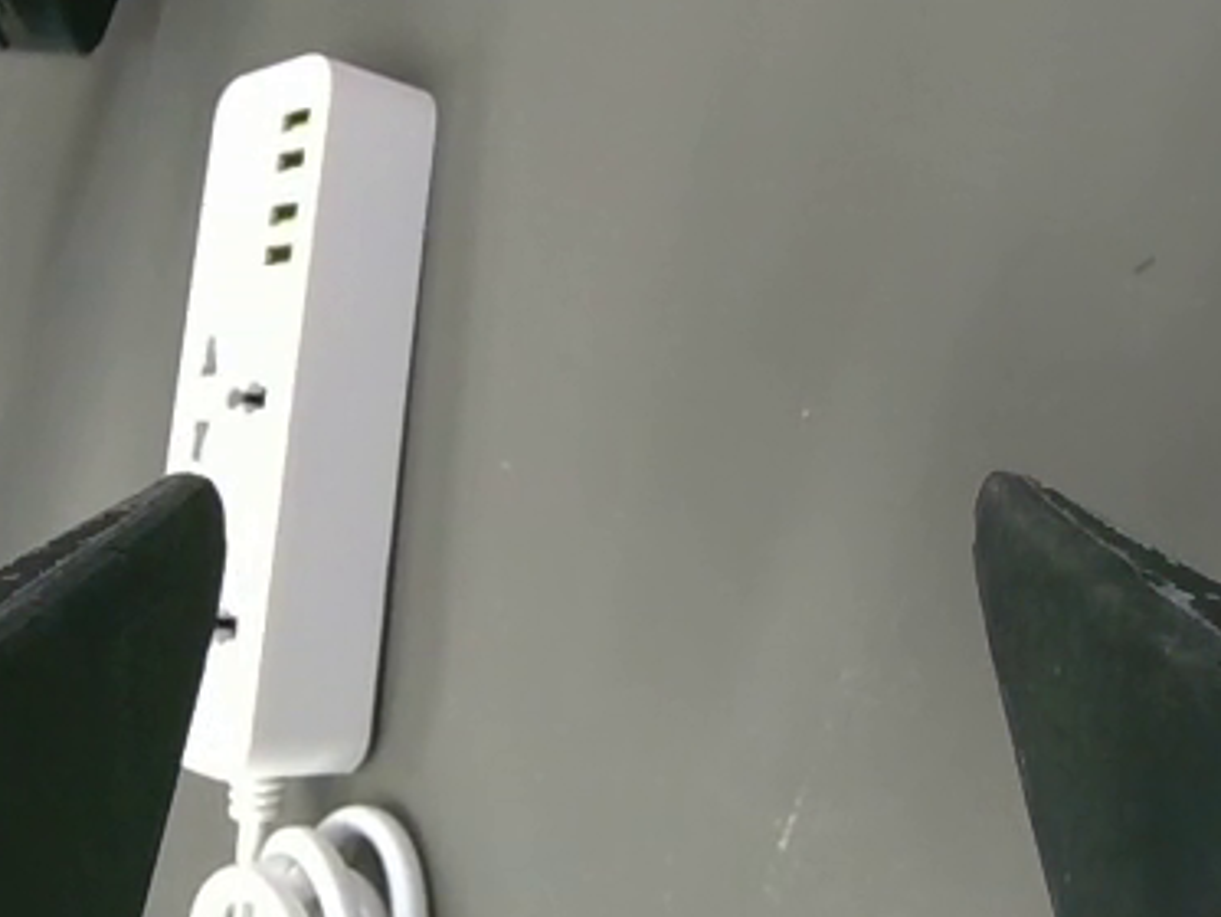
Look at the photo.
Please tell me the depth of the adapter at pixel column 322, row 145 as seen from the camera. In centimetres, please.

27.8 centimetres

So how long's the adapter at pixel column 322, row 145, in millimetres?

155 millimetres

